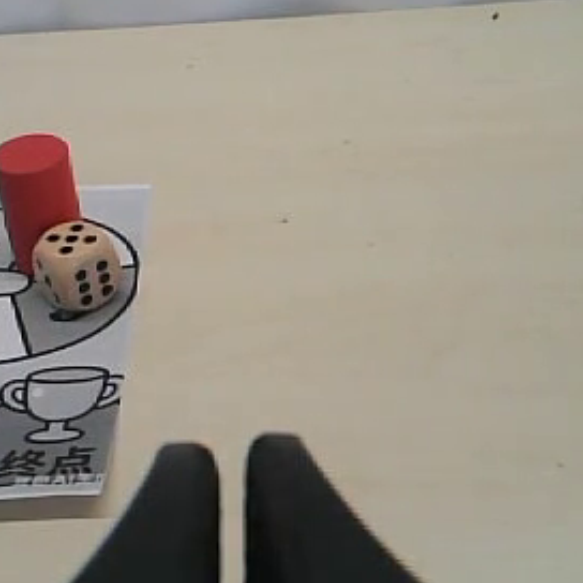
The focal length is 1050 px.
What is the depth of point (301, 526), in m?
0.092
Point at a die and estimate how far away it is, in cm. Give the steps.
Pixel: (78, 271)
Opposite edges: (77, 221), (77, 311)
Size in pixels = 311 - 221 = 90 px
True size ~ 3.9 cm
Depth = focal length * true size / size in pixels = 1050 * 3.9 / 90 = 45.5 cm
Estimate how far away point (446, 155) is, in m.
0.520
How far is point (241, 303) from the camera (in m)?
0.442
